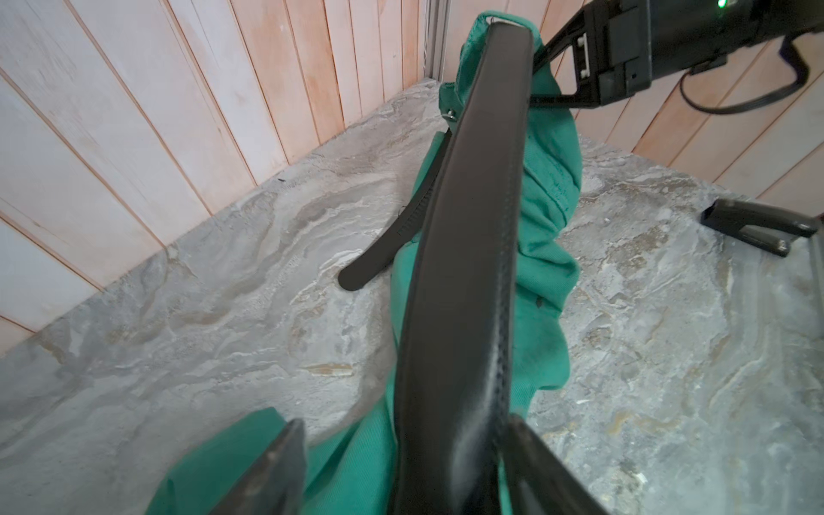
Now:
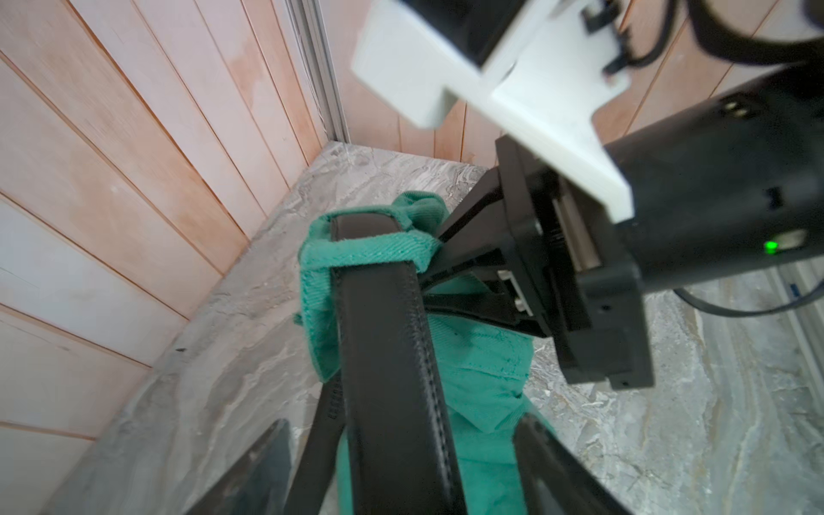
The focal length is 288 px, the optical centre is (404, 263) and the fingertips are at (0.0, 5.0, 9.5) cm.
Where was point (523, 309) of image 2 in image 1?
[585, 75]
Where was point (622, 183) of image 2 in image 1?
out of view
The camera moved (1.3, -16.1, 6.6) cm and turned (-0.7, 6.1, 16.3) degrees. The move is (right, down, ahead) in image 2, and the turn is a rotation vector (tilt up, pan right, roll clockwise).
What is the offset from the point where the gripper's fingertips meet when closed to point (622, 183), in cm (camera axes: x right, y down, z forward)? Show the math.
In image 1: out of view, so can't triangulate
Depth by eye ≈ 8.1 cm
Right of the camera = (x - centre x) × depth / focal length = (622 - 404) × 8.1 / 288 = 6.1 cm
Down from the camera = (y - centre y) × depth / focal length = (183 - 263) × 8.1 / 288 = -2.2 cm
From the fingertips = (right, down, depth) - fingertips = (6.1, -2.2, 8.1) - (0.0, 5.0, 9.5) = (6.1, -7.2, -1.4) cm
If I closed now, would that point be between the fingertips? no
